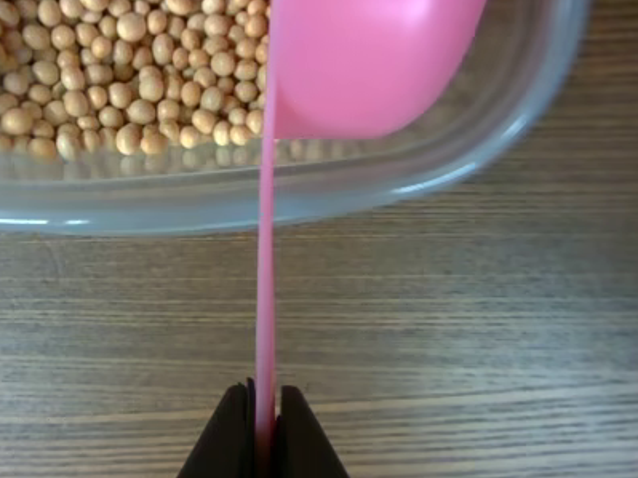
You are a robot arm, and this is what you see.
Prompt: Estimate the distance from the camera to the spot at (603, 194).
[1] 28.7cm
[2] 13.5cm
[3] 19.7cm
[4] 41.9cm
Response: [3] 19.7cm

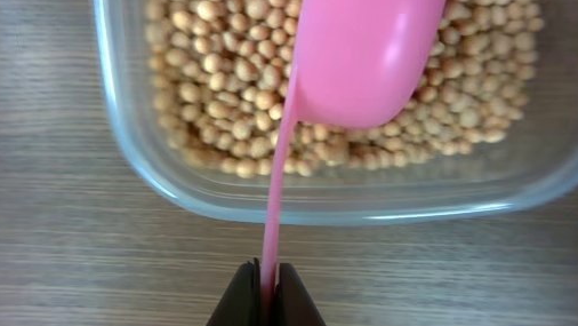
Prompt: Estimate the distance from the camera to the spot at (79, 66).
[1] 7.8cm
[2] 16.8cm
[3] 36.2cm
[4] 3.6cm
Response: [2] 16.8cm

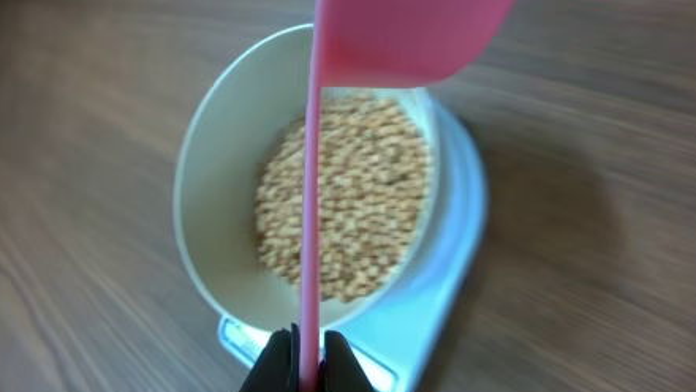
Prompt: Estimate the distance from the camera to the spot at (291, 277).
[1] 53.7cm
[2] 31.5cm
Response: [2] 31.5cm

